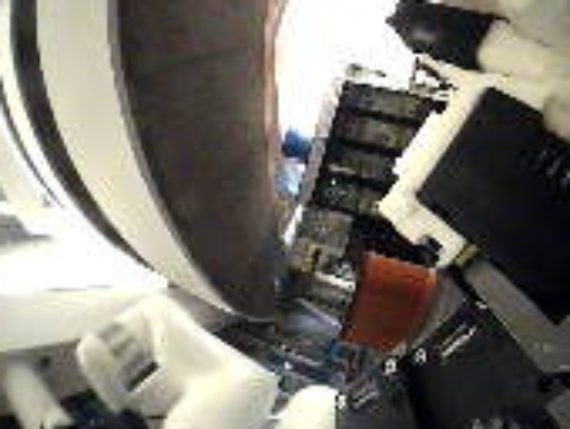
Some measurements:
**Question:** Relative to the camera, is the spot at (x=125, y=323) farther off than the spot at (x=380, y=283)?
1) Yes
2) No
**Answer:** 2) No

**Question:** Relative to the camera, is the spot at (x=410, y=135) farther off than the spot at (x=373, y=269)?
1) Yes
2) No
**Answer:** 1) Yes

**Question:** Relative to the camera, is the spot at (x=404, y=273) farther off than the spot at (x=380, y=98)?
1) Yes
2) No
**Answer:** 2) No

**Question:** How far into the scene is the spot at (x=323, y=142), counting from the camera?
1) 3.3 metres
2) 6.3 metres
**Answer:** 1) 3.3 metres

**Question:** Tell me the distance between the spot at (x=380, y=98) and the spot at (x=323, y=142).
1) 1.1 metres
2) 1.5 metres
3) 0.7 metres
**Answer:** 1) 1.1 metres

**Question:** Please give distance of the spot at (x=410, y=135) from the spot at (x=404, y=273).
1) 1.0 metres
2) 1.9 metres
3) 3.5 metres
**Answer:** 2) 1.9 metres

